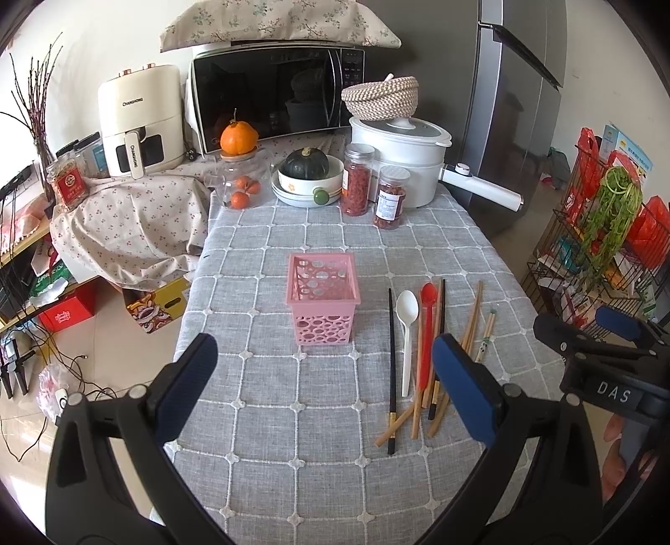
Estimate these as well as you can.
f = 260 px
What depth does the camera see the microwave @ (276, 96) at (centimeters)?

Maybe 52.3 cm.

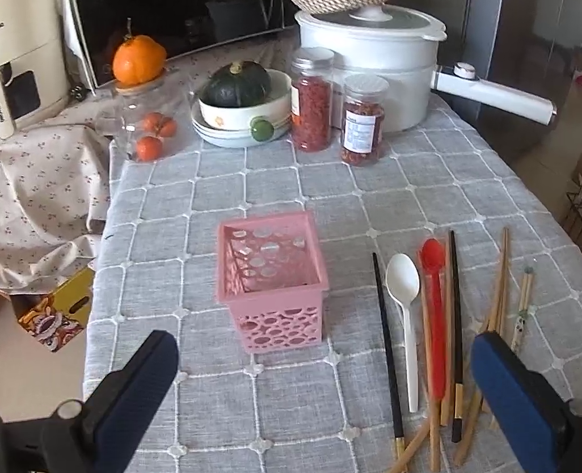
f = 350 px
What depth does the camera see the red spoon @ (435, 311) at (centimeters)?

Maybe 30.1 cm.

